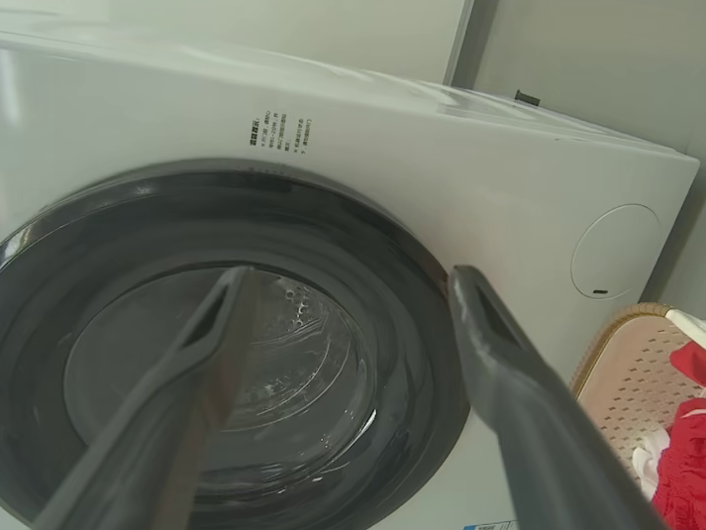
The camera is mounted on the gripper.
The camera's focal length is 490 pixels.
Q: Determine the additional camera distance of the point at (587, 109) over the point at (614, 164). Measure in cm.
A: 26.5cm.
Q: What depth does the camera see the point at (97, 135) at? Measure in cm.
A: 37.7cm.
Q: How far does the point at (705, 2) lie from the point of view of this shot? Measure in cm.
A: 53.4cm.
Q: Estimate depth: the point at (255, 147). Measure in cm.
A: 39.9cm.
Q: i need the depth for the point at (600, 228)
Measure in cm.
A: 47.9cm.
